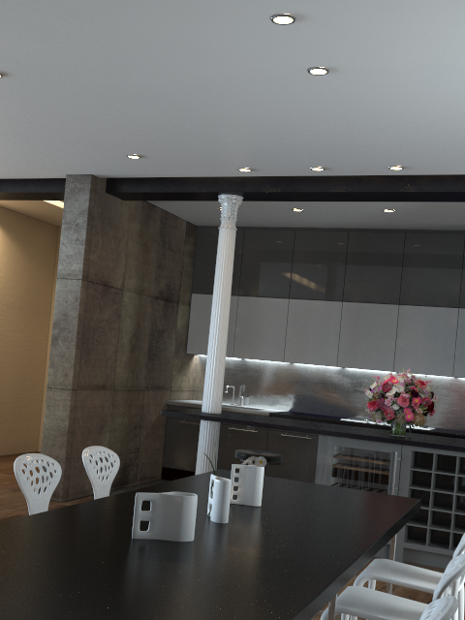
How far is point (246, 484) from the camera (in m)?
4.039
